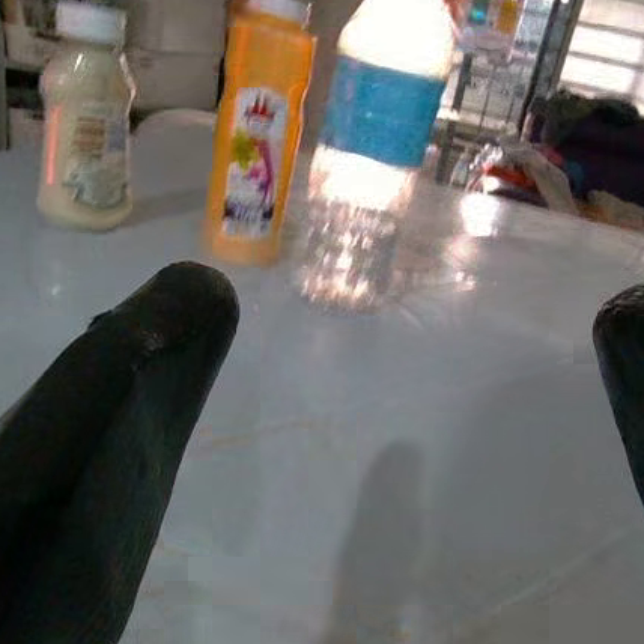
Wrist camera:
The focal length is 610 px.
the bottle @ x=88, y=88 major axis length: 0.128 m
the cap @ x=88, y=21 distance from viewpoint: 0.339 m
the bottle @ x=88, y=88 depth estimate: 0.347 m
